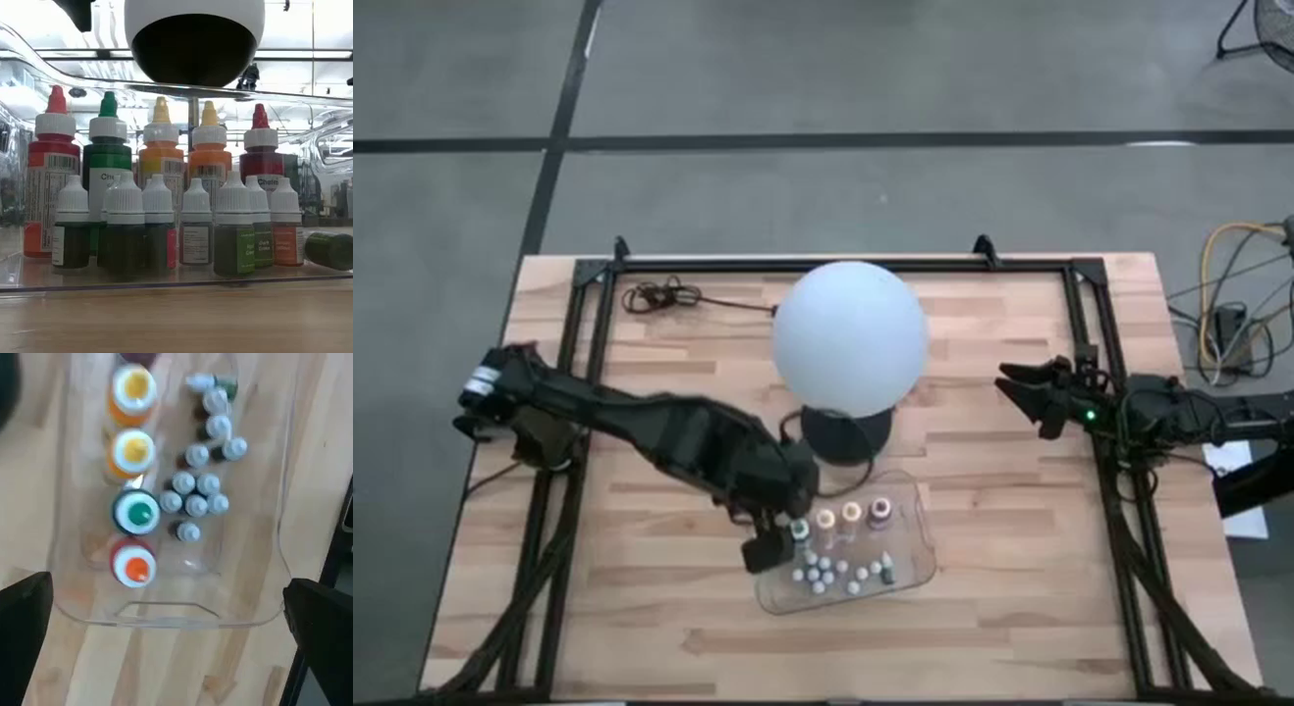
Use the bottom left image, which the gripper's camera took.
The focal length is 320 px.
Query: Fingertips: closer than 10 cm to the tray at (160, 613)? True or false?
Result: false
